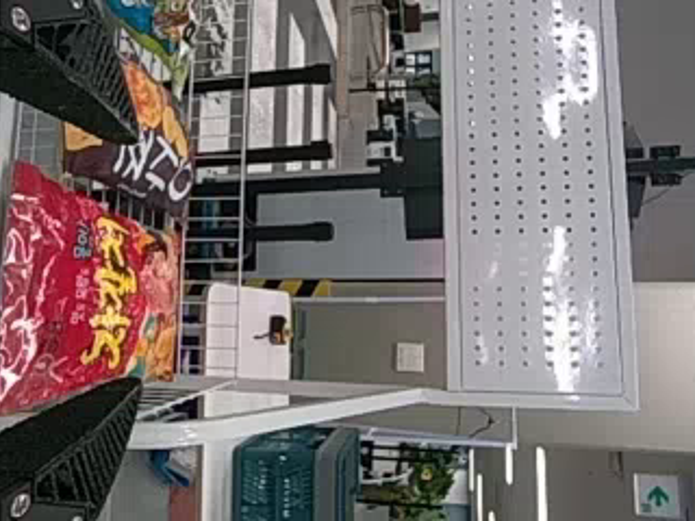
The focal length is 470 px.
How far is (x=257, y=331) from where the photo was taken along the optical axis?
49.40 inches

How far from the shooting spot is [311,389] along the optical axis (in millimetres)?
557

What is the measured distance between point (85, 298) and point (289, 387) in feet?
0.892

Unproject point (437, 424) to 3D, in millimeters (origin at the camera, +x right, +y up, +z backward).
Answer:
(405, -743, -2154)

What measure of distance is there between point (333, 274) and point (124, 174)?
6.241ft

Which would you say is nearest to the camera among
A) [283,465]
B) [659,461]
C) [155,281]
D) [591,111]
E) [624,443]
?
[155,281]

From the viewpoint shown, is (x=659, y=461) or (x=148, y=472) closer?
(x=148, y=472)

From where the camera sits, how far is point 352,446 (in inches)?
48.55

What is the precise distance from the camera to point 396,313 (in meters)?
2.234

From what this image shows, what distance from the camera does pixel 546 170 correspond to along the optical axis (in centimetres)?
53.9

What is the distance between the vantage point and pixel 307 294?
2.312m

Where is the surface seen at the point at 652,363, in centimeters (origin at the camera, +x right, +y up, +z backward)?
(128.7, -43.6, -203.9)

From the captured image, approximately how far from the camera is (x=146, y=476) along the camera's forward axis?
2076mm

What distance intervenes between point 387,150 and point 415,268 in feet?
25.366

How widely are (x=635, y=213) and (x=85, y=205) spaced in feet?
5.122

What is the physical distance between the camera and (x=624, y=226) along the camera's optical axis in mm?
521

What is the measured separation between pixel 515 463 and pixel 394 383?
1.459 m

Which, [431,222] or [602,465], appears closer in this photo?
[431,222]

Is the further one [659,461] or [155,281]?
[659,461]

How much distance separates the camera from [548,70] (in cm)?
55.4

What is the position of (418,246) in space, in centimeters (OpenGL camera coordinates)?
(33.1, 6.7, -225.8)

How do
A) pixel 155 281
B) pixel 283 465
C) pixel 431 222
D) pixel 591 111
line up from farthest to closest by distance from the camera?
pixel 431 222 → pixel 283 465 → pixel 591 111 → pixel 155 281

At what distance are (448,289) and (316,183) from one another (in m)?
1.060
